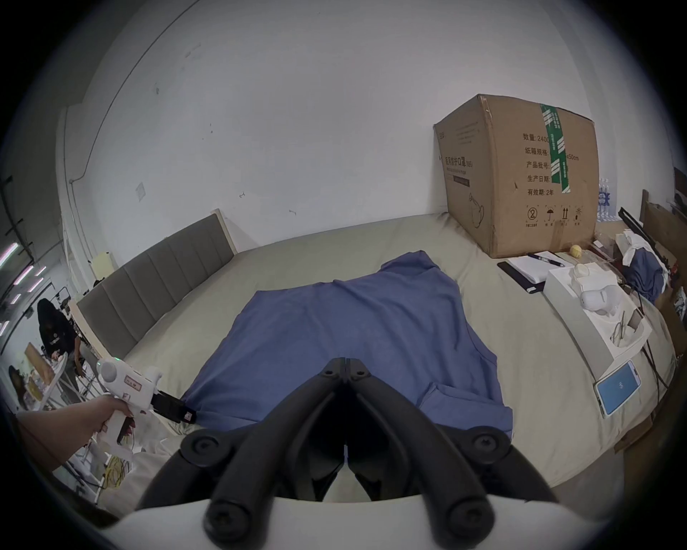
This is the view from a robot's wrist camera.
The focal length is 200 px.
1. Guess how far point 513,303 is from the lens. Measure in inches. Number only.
14.1
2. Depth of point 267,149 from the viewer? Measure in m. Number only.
1.035
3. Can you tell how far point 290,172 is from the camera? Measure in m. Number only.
1.096
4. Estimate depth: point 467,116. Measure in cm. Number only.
43.4
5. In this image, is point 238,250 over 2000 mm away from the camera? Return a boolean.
false
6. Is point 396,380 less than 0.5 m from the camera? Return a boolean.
true
